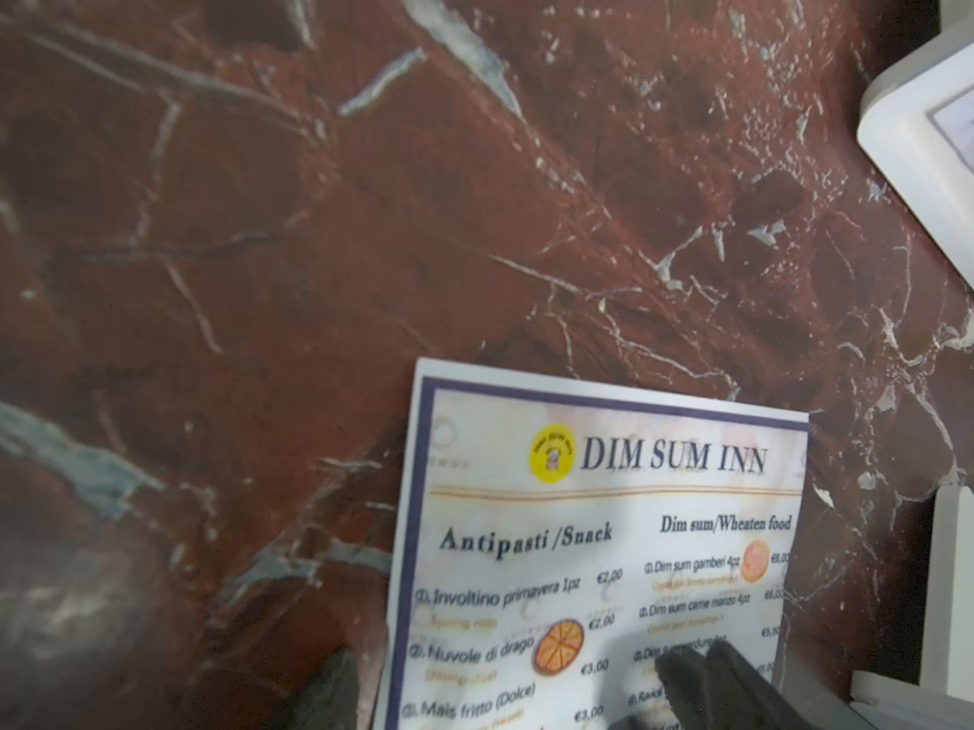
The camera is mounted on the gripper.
To grab the menu @ (585, 533), do I steer left or right? Answer: right
Please tell me how far I should go up or down in the tool frame to center on the menu @ (585, 533). Give it in centimetres. Answer: up: 0.5
If the hand keeps moving straight where it points, how far until the fingertips are level with the menu @ (585, 533)? Give it in centimetres. Answer: 3.1
